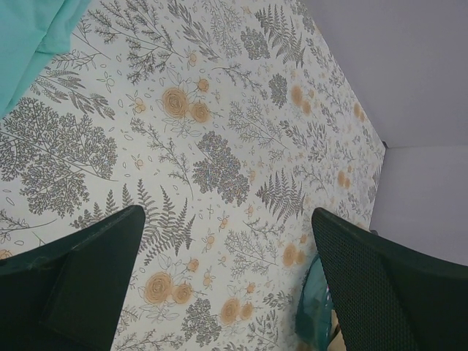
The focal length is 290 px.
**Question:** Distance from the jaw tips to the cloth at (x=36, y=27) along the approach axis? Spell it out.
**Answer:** Eighteen centimetres.

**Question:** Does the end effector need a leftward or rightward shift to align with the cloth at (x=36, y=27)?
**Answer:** Left.

